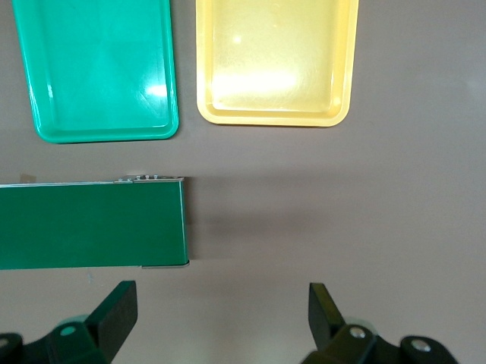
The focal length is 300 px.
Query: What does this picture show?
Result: Two shallow plastic trays and a flat-topped rectangular object lie on a plain surface, with the two dark fingers of a gripper at the bottom edge.
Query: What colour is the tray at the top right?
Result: The tray at the top right is yellow.
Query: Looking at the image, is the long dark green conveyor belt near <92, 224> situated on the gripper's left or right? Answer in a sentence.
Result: The lateral correction needed for the long dark green conveyor belt near <92, 224> is to the left.
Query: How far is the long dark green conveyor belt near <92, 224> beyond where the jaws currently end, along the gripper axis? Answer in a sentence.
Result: The long dark green conveyor belt near <92, 224> lies ahead of the gripper tips, along the gripper axis, by 13.1 in.
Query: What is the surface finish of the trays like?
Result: Smooth and shiny, with bright reflections
